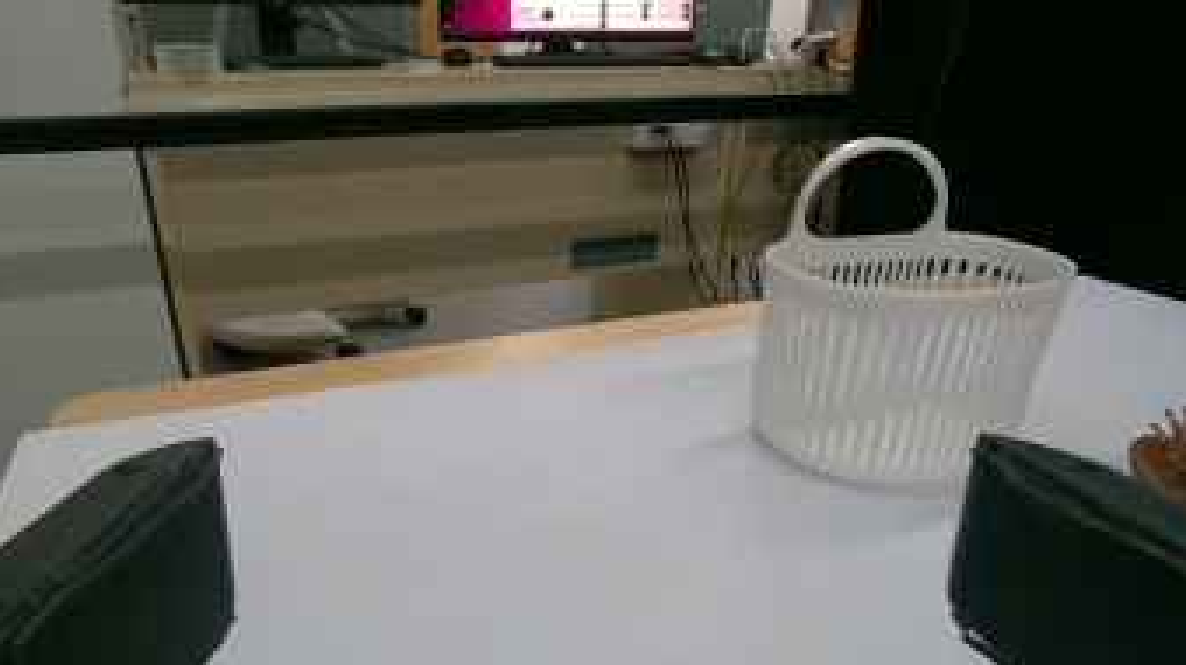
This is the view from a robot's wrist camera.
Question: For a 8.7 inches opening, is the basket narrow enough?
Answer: Yes.

